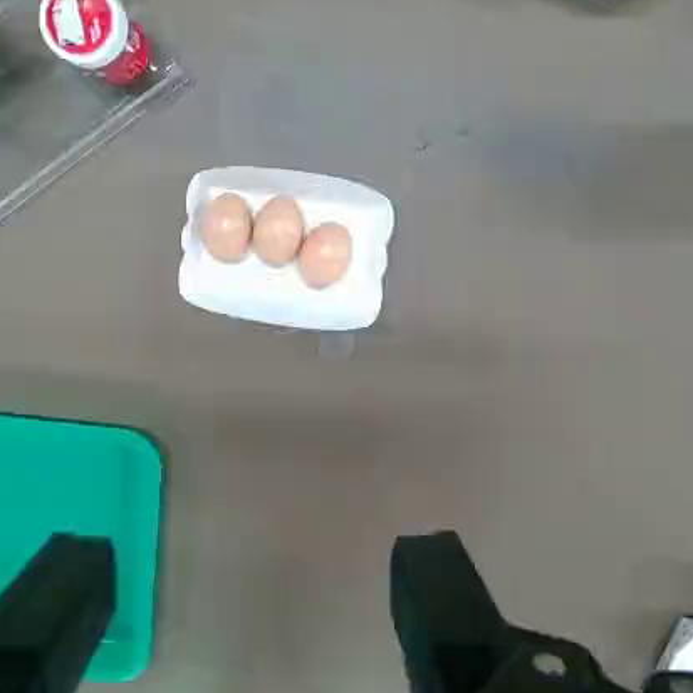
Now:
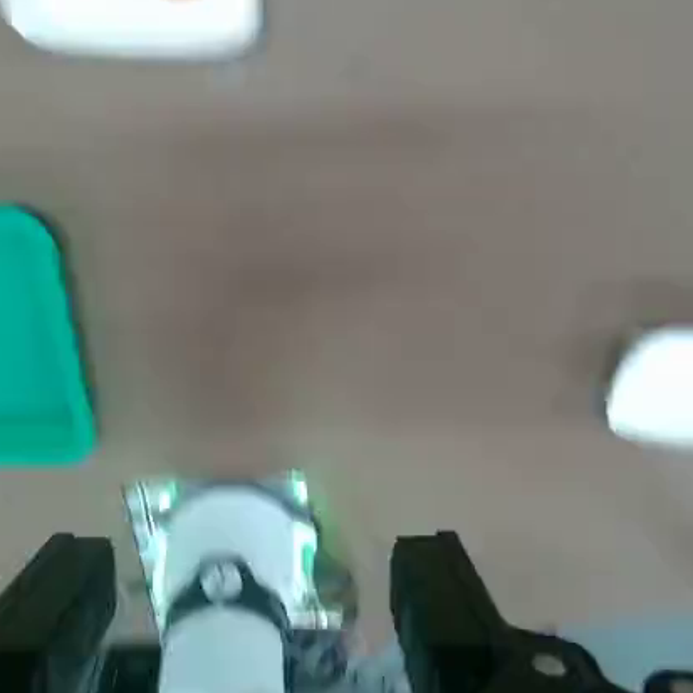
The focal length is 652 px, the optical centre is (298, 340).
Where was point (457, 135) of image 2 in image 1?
[528, 420]
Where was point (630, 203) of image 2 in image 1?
[677, 497]
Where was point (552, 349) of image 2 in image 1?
[603, 627]
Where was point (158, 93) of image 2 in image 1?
[279, 354]
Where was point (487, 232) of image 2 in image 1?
[548, 507]
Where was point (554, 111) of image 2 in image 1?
[613, 412]
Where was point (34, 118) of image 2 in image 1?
[169, 359]
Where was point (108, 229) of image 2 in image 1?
[208, 460]
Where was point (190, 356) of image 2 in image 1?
[256, 588]
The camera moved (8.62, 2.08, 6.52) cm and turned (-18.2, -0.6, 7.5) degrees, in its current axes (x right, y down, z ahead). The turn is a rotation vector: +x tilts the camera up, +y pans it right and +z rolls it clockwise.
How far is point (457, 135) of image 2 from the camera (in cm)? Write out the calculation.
Same point in image 1: (528, 420)
Lens distortion: small
Without the rotation = (528, 420) rotated by (18.2, 0.6, -7.5) degrees = (535, 179)
Disparity in x = 535 - 457 = 78 px
Pixels from centre = 535 - 298 = 237 px
Depth = (focal length · move right - pixels from centre · move ahead) / disparity = (652 · 8.62 - 237 · 6.52) / 78 = (5620.24 - 1545.24) / 78 = 4075 / 78 = 52.2 cm
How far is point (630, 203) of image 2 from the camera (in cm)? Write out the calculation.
Same point in image 1: (677, 497)
Lens distortion: small
Without the rotation = (677, 497) rotated by (18.2, 0.6, -7.5) degrees = (685, 237)
Disparity in x = 685 - 630 = 55 px
Pixels from centre = 685 - 298 = 387 px
Depth = (focal length · move right - pixels from centre · move ahead) / disparity = (652 · 8.62 - 387 · 6.52) / 55 = (5620.24 - 2523.24) / 55 = 3097 / 55 = 56.3 cm
